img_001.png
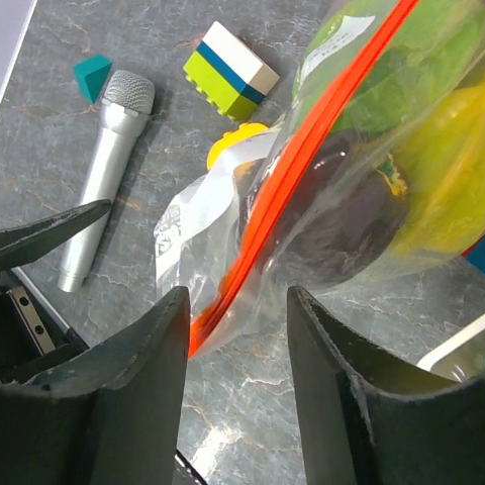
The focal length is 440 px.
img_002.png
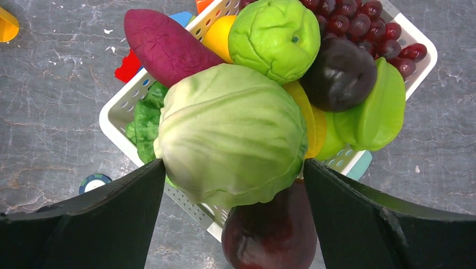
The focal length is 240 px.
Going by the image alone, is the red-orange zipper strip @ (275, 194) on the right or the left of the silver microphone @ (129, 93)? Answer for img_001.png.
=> right
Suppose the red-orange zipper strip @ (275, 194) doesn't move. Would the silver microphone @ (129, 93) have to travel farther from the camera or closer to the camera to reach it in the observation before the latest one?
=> closer
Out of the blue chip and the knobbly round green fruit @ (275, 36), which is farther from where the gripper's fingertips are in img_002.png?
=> blue chip
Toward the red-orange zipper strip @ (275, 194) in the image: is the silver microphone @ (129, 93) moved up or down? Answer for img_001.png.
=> down
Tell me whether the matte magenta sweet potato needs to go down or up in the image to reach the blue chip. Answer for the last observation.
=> down
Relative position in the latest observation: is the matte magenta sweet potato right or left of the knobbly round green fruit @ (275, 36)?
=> left
